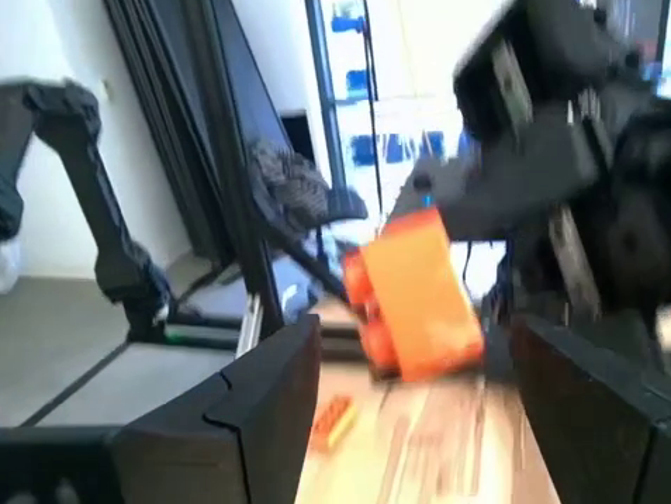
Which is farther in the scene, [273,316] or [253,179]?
[273,316]

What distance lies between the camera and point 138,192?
3.125 m

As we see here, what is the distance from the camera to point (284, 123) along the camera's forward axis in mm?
3648

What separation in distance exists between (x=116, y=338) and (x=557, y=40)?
2845 mm

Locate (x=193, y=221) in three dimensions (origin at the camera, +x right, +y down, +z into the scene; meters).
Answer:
(-0.994, -0.214, 3.328)

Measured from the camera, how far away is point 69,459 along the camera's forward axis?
3.8 cm

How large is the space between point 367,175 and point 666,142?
3.655 metres

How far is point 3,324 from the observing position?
118.84 inches

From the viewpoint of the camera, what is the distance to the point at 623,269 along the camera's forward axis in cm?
14.8

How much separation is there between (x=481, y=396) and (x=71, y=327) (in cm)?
287.6

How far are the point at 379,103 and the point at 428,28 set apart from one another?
591mm

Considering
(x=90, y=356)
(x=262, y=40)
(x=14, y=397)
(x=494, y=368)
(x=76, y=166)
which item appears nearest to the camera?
(x=494, y=368)

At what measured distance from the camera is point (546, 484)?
0.445 m

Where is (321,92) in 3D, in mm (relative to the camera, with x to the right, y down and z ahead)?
(-102, -1262, 3628)

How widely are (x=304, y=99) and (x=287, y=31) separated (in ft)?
1.607

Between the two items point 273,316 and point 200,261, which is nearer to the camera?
point 273,316

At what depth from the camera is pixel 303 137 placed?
3739mm

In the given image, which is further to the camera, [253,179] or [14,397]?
[14,397]

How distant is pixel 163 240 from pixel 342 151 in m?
1.526

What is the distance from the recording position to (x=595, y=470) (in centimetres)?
6.8

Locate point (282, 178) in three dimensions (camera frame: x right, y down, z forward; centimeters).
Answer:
(-21.2, -30.0, 188.4)

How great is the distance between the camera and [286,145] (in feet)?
11.654

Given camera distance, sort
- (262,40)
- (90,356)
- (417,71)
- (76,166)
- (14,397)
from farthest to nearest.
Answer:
1. (262,40)
2. (417,71)
3. (90,356)
4. (14,397)
5. (76,166)
